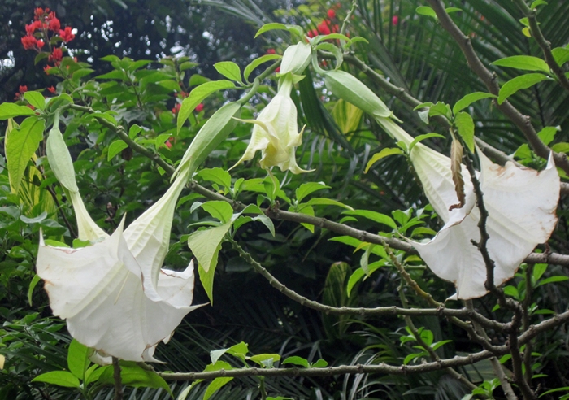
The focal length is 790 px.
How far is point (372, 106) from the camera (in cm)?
90.6
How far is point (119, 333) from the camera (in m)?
0.767
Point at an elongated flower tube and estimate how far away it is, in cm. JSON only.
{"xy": [119, 271], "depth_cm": 78.2}
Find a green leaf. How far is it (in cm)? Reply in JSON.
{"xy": [22, 148], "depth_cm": 90.5}
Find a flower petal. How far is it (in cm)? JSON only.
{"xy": [504, 227], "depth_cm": 88.3}
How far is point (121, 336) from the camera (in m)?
0.766
